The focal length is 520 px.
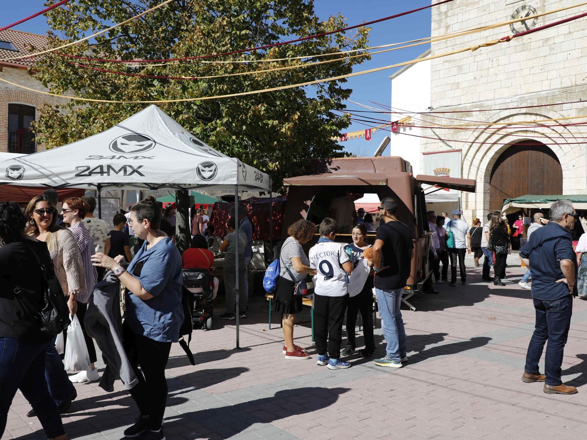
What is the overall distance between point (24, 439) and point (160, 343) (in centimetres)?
140

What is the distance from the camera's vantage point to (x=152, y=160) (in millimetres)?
7141

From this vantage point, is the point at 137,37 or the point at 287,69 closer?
the point at 287,69

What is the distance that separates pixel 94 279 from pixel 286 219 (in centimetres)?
588

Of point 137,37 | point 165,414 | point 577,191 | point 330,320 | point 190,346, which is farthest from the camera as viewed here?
point 577,191

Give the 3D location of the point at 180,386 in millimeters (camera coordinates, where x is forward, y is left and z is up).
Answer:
(5322, 1159, -1703)

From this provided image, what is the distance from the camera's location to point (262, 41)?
40.9 ft

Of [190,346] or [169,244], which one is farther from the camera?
[190,346]

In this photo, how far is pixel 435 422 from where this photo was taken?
14.5 feet

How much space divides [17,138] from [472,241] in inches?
760

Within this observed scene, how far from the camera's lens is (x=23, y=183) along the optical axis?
23.6ft

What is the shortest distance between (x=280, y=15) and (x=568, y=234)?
9225mm

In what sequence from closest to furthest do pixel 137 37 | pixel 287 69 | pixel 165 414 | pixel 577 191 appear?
1. pixel 165 414
2. pixel 287 69
3. pixel 137 37
4. pixel 577 191

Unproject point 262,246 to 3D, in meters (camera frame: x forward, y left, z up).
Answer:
(11.21, 0.67, -0.57)

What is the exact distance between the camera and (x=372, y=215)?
20822 millimetres

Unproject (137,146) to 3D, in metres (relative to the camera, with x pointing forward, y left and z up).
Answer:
(7.62, 2.29, 1.08)

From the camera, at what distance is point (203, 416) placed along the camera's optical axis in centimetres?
451

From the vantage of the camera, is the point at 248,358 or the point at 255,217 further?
the point at 255,217

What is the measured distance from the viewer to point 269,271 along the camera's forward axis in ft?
22.3

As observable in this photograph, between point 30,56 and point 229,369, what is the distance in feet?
30.7

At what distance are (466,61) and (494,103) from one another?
231cm

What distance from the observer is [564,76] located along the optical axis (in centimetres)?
1947

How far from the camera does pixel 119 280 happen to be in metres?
3.71
